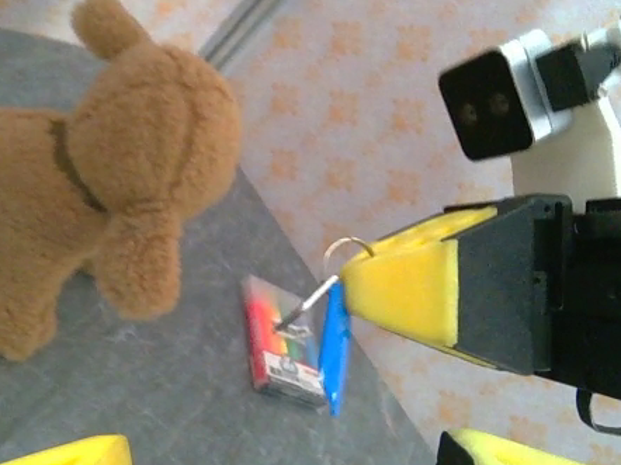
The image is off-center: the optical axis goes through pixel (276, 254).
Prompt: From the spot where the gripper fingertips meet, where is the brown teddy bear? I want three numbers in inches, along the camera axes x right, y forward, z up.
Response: (-5.6, 9.8, 2.9)

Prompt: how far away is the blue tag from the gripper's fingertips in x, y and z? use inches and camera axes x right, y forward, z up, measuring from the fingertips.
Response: (0.7, 3.4, 0.4)

